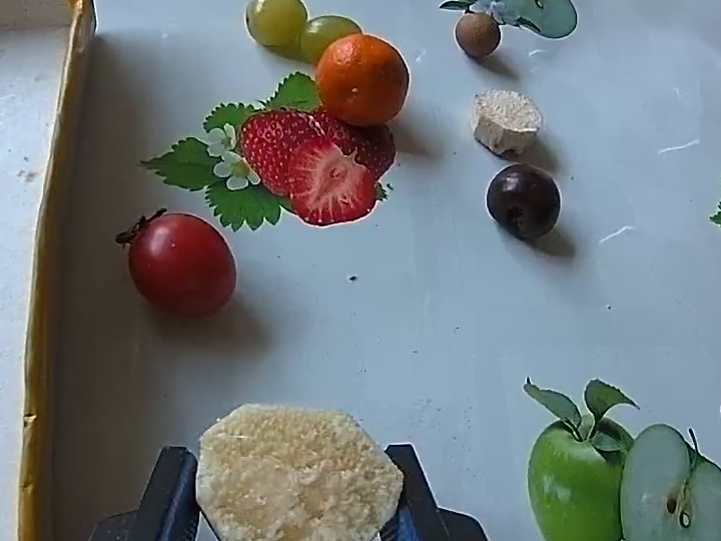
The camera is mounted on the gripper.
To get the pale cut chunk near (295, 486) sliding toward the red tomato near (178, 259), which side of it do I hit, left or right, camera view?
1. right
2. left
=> 1. right
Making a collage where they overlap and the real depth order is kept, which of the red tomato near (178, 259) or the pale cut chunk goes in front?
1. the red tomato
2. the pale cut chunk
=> 2. the pale cut chunk
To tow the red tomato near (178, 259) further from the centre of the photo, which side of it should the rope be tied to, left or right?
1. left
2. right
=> 1. left
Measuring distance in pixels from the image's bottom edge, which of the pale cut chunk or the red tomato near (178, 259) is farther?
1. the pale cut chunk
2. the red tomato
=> 2. the red tomato
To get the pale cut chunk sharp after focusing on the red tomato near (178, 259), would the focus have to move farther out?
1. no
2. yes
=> 1. no
